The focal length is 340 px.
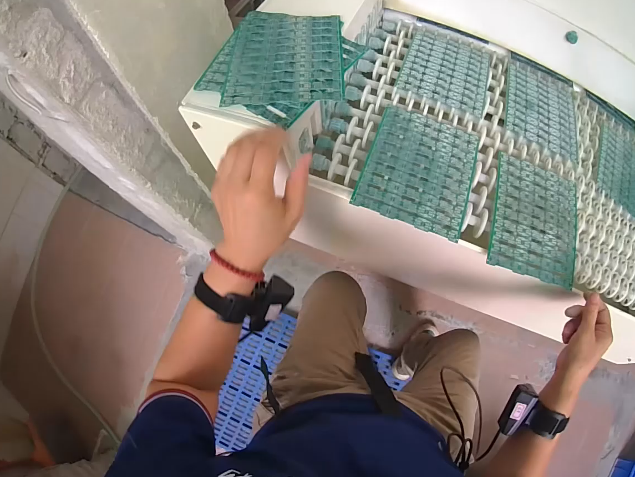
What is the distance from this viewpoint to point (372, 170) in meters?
0.437

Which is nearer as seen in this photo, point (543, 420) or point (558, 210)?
point (543, 420)

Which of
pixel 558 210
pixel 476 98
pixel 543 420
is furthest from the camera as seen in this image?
pixel 476 98

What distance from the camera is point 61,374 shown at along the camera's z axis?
122.1 centimetres

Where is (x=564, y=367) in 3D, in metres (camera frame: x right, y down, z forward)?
(0.313, 0.162, 0.322)

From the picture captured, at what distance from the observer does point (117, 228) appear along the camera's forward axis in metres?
1.474

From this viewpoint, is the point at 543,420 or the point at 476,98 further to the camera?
the point at 476,98

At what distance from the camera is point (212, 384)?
0.370 m

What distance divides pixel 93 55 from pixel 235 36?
26.8 centimetres

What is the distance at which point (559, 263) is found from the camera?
1.248 feet

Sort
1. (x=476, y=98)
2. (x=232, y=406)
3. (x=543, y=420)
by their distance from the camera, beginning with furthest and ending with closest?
(x=232, y=406), (x=476, y=98), (x=543, y=420)

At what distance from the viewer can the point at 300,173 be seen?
0.316 metres

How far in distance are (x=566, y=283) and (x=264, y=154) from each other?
0.417 m

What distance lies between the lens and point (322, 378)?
0.513 meters

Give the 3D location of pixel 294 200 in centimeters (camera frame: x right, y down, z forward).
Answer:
(-2.2, -3.5, 31.7)

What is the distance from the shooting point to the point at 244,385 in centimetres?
61.0

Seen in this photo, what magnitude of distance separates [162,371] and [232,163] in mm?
247

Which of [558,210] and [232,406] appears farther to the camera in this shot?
[232,406]

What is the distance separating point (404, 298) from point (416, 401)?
767 millimetres

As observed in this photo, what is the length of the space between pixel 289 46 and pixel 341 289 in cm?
50.1

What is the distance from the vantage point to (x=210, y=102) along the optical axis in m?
0.373

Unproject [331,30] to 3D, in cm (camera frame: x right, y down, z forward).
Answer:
(2.1, -27.9, 39.7)

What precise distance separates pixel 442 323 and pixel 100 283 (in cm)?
158.4
